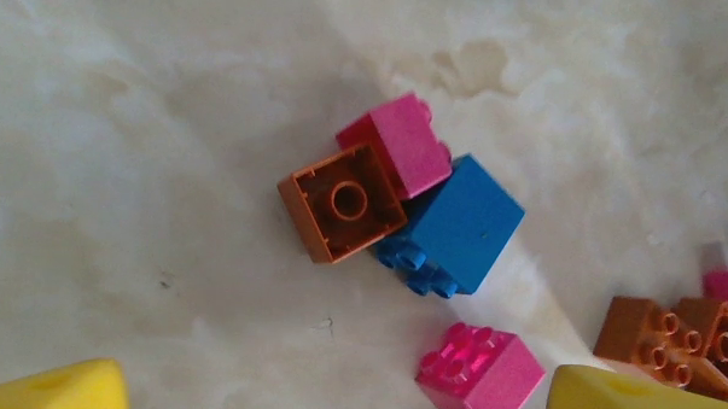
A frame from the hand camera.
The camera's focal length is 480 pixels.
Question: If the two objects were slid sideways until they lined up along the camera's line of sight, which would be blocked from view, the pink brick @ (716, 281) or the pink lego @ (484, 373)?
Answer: the pink brick

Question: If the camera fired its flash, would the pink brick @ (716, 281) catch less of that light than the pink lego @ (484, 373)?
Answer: yes

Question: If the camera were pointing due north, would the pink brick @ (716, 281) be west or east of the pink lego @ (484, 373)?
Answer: east

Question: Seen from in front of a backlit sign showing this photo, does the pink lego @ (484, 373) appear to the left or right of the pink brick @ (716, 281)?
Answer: left

